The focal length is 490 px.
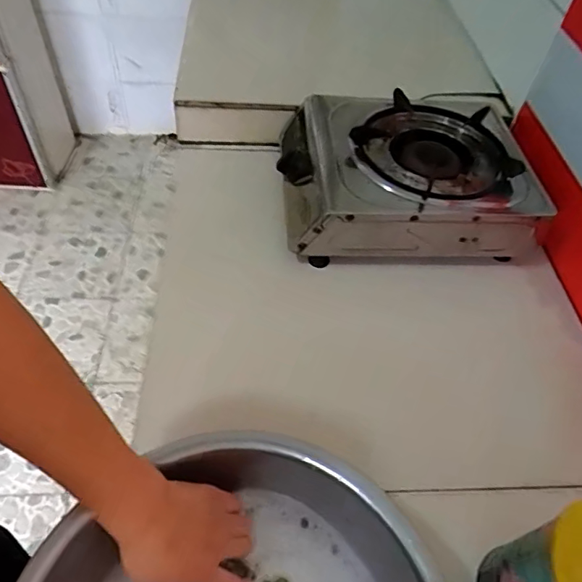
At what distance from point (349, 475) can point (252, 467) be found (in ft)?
0.341

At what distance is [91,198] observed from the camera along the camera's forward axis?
194.8cm

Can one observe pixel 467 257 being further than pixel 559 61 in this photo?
No

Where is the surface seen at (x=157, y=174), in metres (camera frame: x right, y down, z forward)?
(-0.571, -0.497, 2.105)

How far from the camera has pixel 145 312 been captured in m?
1.588

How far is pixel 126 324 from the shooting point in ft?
5.066

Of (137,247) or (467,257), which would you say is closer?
(467,257)

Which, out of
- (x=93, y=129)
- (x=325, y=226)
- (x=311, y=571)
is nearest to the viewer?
(x=311, y=571)

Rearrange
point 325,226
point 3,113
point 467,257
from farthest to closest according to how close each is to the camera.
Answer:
point 3,113 → point 467,257 → point 325,226

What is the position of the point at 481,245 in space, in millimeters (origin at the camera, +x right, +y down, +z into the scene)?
(283, -67, 729)

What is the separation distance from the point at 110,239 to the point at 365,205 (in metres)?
1.335

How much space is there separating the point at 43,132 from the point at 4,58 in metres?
0.341

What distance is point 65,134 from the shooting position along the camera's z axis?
2.075 meters

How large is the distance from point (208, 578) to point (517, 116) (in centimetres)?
88.4

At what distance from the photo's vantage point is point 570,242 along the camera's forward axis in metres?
0.810

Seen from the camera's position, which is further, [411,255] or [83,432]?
[411,255]

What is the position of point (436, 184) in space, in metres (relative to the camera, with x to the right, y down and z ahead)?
(0.213, -0.157, 0.724)

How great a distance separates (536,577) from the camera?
1.290ft

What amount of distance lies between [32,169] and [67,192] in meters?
0.144

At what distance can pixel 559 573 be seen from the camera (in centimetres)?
35.7

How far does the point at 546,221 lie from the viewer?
708mm

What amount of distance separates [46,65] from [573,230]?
1824 millimetres

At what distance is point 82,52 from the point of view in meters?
1.995
